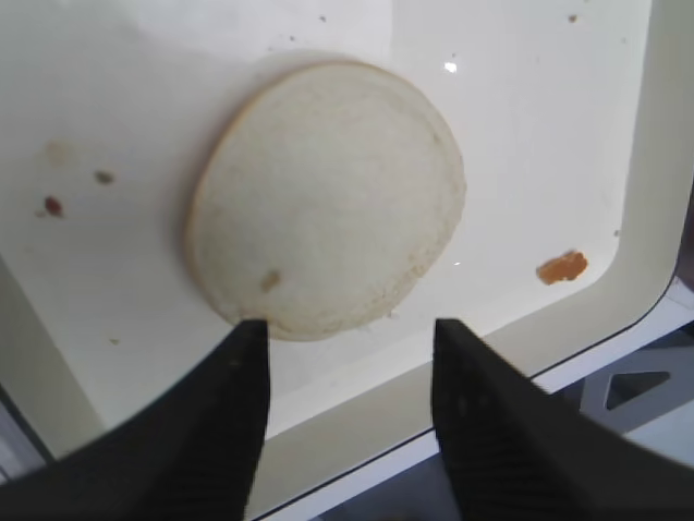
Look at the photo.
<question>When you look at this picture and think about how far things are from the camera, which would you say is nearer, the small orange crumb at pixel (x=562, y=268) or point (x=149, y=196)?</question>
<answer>Point (x=149, y=196)</answer>
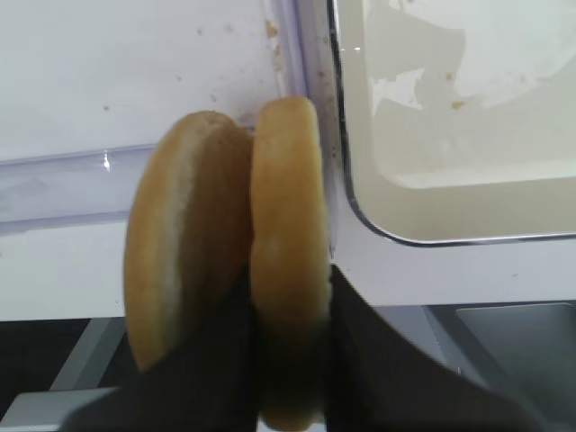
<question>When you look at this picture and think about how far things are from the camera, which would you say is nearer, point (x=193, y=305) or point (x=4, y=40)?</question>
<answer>Point (x=193, y=305)</answer>
